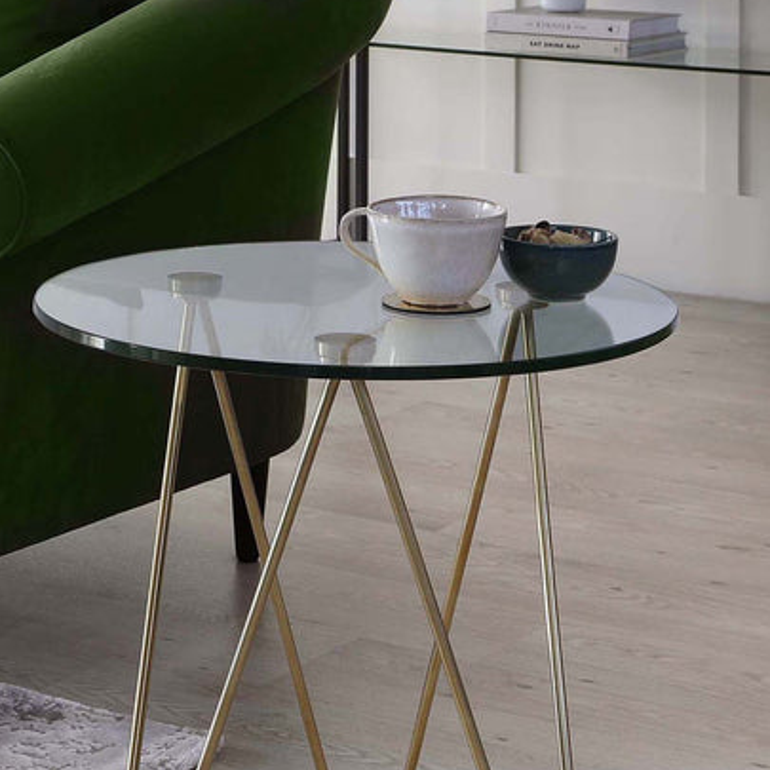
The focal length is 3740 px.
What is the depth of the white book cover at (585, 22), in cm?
523.1
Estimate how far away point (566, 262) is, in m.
2.720
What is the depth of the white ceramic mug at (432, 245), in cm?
267.1
